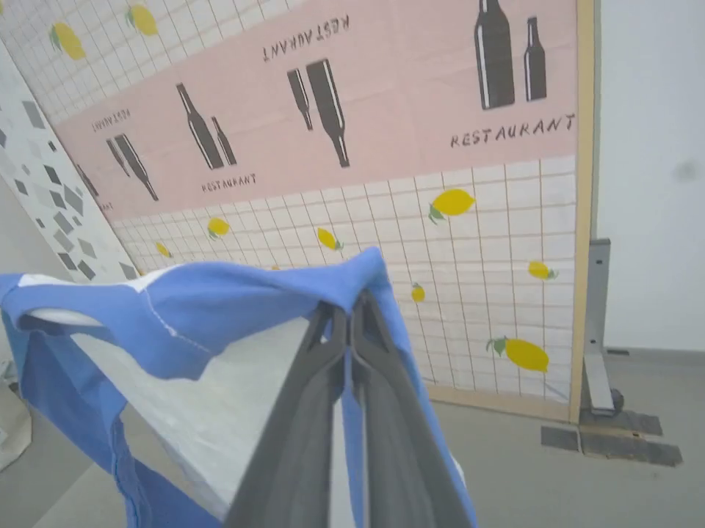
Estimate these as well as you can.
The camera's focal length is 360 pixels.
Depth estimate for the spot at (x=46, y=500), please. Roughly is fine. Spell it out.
One hundred four centimetres
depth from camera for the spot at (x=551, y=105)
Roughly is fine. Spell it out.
Fifty-three centimetres
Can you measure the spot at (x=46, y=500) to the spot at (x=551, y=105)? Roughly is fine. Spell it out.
One hundred sixty-four centimetres
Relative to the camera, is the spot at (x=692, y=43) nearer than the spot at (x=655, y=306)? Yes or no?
Yes
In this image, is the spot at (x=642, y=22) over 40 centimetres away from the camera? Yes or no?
Yes
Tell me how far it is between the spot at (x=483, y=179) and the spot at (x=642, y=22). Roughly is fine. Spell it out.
Thirty-four centimetres
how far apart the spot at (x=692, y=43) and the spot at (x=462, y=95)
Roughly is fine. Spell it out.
Thirty-seven centimetres
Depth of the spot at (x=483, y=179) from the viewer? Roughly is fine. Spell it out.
Sixty-one centimetres
